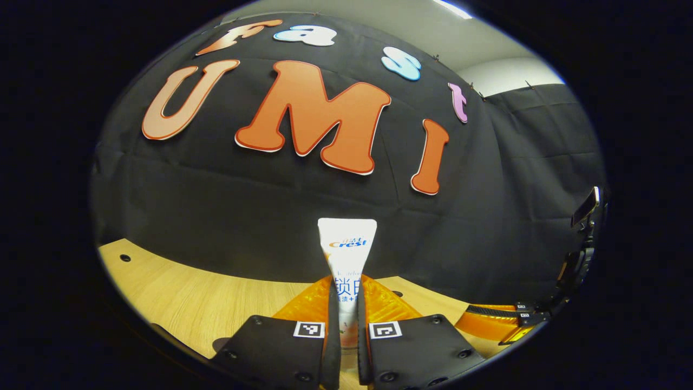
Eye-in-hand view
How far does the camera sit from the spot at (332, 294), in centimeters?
Approximately 9.7 cm.
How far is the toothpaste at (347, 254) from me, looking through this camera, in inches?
Approximately 4.5 in.
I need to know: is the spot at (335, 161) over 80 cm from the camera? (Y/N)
N.
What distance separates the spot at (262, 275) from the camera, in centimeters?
Approximately 41.6 cm.
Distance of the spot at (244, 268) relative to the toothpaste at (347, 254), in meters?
Approximately 0.436 m.
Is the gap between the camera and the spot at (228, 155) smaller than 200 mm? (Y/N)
N.
